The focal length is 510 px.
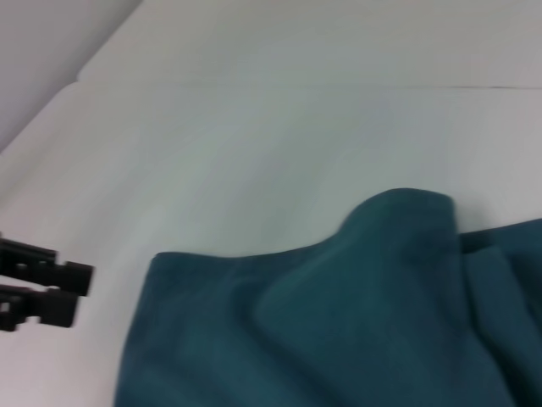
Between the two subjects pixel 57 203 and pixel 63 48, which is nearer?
pixel 57 203

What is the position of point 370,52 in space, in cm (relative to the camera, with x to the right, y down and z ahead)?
(8.6, -13.9, 47.1)

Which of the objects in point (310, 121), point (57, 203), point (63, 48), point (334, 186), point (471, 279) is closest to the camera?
point (471, 279)

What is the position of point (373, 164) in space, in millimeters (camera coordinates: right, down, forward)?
(72, -31, 381)

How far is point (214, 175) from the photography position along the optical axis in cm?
45.4

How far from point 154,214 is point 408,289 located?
0.245 metres

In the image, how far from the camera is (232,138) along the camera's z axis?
0.479 meters

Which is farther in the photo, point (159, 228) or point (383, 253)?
point (159, 228)

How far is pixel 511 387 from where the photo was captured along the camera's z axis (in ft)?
0.812

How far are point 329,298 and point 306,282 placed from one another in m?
0.020

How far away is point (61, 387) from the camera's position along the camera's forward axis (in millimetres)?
373

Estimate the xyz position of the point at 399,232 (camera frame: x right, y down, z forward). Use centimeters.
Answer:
(7.6, 1.7, 31.9)

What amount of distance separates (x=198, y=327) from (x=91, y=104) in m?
0.409

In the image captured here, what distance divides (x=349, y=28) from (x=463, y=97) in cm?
17.2

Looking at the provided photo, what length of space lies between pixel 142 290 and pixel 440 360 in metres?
0.227

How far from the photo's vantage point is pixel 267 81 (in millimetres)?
514

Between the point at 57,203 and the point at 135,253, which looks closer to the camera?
the point at 135,253

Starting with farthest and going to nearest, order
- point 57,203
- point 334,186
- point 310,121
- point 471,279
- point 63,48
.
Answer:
point 63,48 > point 57,203 > point 310,121 > point 334,186 > point 471,279

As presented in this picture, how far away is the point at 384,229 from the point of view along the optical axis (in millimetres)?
324

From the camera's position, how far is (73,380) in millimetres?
373

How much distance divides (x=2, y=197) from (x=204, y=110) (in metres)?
0.265

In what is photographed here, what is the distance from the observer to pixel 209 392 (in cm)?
31.7

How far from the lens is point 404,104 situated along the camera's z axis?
16.07 inches
